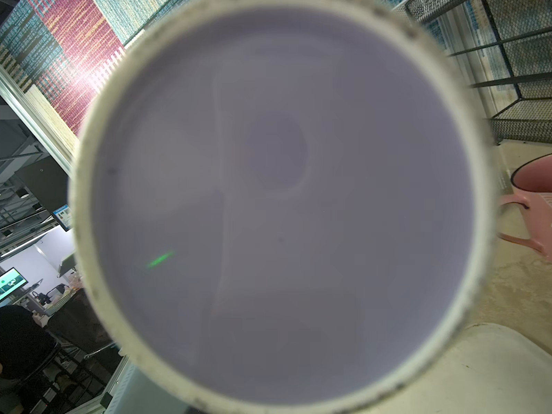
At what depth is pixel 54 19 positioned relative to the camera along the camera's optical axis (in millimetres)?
529

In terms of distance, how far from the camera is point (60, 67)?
565 millimetres

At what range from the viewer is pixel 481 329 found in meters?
0.33

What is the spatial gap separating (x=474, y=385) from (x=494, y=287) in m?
0.14

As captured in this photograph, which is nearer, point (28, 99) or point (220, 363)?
point (220, 363)

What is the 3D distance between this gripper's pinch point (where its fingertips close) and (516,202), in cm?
39.8

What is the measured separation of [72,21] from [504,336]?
1011 mm

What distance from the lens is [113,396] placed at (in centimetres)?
64.2

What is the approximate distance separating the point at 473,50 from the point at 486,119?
0.15m

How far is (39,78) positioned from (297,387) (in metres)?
0.91

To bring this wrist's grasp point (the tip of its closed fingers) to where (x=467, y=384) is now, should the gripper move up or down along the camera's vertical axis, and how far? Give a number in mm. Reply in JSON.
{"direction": "down", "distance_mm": 144}

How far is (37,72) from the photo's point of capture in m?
0.56

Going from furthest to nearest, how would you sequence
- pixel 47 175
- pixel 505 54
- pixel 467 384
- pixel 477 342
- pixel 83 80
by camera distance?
pixel 47 175, pixel 83 80, pixel 505 54, pixel 477 342, pixel 467 384

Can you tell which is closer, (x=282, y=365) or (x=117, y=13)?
(x=282, y=365)

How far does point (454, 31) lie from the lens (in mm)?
543

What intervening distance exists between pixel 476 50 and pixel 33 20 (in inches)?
41.79

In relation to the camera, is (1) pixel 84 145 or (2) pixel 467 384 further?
(2) pixel 467 384

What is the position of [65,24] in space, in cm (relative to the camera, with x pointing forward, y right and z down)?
(53.5, -54.0, -43.8)

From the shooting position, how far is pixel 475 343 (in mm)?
326

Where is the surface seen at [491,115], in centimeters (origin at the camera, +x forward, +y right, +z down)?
(60.6, 50.3, -20.4)

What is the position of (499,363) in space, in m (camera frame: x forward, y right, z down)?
(0.301, 0.255, 0.169)

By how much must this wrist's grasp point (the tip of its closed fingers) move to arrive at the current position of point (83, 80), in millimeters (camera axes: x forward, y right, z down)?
(484, -515, -374)

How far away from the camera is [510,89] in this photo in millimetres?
565

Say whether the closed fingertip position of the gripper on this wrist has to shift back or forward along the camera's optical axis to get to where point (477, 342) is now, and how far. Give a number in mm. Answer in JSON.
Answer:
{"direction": "forward", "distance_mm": 231}

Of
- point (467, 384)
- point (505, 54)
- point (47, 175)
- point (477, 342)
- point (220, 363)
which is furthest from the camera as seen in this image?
point (47, 175)

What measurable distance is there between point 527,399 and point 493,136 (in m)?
0.58

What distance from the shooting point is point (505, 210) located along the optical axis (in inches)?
18.17
